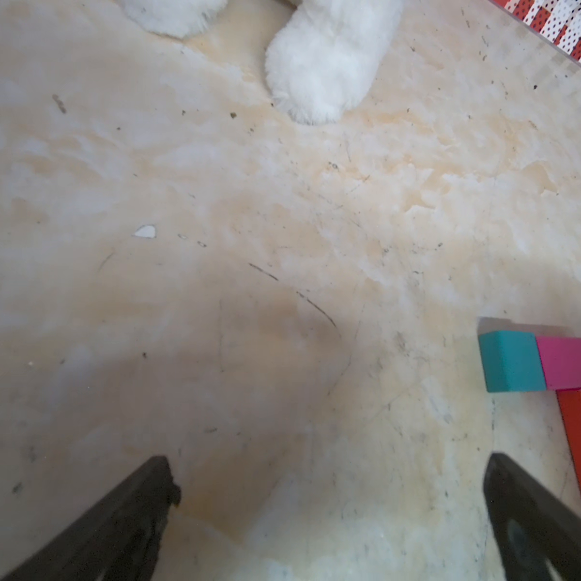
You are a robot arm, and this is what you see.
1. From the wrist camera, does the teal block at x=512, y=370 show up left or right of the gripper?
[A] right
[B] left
A
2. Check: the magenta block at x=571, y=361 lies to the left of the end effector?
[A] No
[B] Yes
A
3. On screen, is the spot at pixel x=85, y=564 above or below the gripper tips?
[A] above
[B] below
B
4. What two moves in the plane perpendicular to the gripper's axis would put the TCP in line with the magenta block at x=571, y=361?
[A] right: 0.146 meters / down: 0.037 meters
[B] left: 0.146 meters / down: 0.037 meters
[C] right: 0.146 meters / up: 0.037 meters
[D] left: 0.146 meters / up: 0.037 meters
A
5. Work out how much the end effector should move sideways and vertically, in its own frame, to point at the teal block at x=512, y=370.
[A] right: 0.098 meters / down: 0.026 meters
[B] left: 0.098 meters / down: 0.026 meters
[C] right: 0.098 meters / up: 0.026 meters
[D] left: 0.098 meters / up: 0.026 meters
A
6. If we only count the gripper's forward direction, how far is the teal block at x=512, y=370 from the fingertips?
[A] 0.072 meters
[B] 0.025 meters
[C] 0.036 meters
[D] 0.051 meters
A
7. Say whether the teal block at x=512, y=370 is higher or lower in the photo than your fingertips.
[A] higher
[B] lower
A
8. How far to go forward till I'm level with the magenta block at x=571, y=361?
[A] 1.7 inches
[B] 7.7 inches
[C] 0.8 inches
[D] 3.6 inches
D
